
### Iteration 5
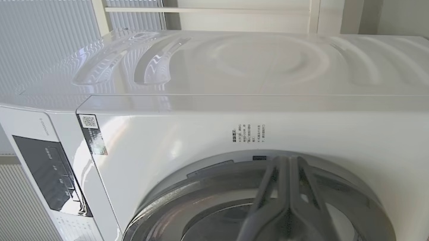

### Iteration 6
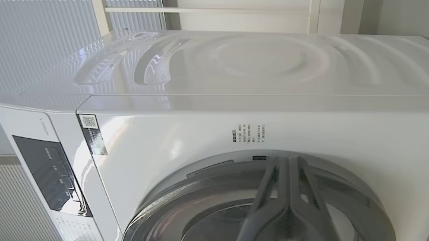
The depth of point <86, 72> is 49.7 centimetres.
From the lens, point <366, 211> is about 37.7 centimetres away.
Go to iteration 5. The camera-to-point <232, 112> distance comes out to 38.1 centimetres.
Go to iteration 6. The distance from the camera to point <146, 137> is 40.8 centimetres.
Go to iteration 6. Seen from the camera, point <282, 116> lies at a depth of 36.8 centimetres.
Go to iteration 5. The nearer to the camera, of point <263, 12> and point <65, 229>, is point <65, 229>.
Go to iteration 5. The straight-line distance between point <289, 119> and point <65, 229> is 41.2 centimetres.
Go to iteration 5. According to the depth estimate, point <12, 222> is 177.5 centimetres from the camera.
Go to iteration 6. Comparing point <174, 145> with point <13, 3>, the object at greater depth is point <13, 3>.
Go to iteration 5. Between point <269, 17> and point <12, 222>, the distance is 172.2 centimetres.
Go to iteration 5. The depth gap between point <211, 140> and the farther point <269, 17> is 65.2 centimetres.
